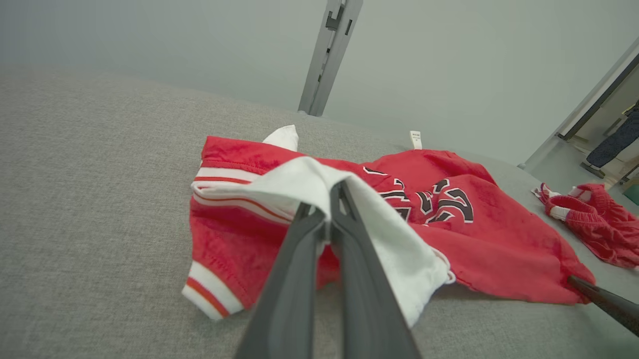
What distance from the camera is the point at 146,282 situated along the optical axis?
0.467 feet

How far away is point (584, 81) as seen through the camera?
81.9cm

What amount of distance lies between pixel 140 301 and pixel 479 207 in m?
0.336

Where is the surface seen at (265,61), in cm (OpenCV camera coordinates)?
(-14.2, -27.5, 60.6)

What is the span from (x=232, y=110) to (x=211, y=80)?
0.351 meters

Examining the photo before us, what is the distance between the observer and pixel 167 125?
0.259 m

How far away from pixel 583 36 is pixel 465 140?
1.529 feet

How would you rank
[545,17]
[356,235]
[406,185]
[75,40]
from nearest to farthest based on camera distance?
[356,235], [406,185], [75,40], [545,17]

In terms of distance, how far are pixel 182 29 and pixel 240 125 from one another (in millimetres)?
405

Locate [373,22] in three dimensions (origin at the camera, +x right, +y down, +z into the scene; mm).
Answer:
(128, -371, 598)

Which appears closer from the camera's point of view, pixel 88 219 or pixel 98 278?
pixel 98 278

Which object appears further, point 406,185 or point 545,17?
point 545,17

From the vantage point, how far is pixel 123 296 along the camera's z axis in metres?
0.133

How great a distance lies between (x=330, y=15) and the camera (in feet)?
1.875

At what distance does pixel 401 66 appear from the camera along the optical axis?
68.2 cm

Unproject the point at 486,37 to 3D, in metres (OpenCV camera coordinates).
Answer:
(0.469, -0.379, 0.671)

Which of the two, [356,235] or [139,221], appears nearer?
[356,235]

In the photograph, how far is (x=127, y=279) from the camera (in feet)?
0.459

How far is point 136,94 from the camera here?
0.294 meters

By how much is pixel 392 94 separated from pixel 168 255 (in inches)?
28.13

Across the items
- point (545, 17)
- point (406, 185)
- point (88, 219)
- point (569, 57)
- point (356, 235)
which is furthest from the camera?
point (569, 57)

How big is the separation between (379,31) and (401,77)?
0.151 meters

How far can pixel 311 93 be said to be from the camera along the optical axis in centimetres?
68.7
